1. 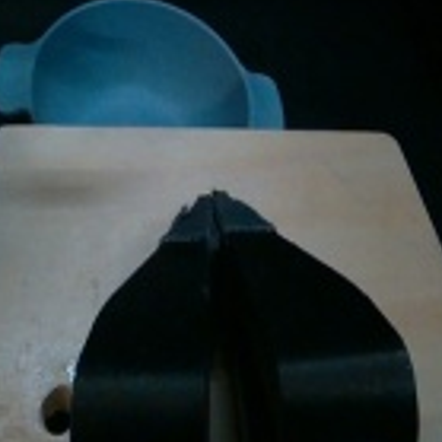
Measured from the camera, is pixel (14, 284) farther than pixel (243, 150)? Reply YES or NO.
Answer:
NO
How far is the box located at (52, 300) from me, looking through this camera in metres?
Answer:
0.146 meters
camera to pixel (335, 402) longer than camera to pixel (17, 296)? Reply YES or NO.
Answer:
NO
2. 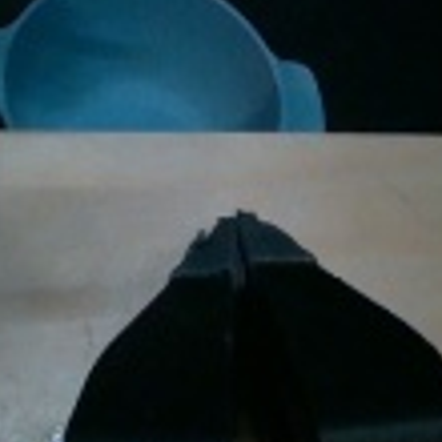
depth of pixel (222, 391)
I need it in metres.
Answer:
0.083 meters
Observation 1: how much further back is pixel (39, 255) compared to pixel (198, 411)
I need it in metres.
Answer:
0.078 meters
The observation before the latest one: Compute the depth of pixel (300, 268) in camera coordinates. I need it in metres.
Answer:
0.100 meters
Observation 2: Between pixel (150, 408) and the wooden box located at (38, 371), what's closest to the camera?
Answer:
pixel (150, 408)
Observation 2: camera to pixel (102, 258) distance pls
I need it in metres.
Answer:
0.164 meters
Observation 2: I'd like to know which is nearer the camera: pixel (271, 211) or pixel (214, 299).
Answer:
pixel (214, 299)
